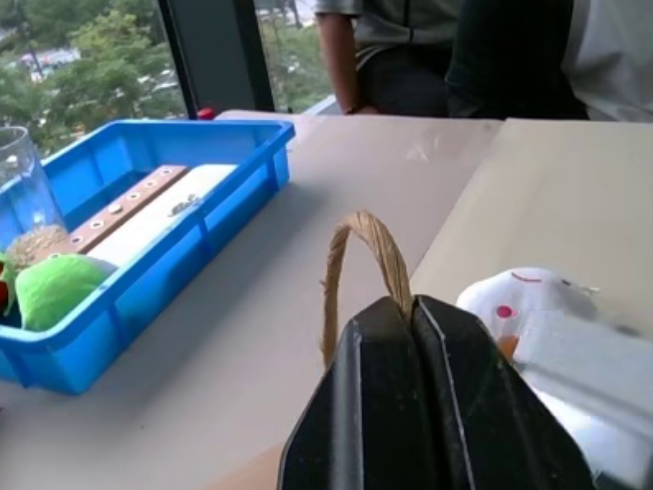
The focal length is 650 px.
Point (150, 469) is at a depth of 361 millimeters.
Point (635, 421) is at a depth of 126 millimeters.
Point (540, 55) is at a depth of 872 millimeters.
Point (497, 295) is at a depth of 371 millimeters.
Point (458, 328) is at a depth of 80 millimeters.
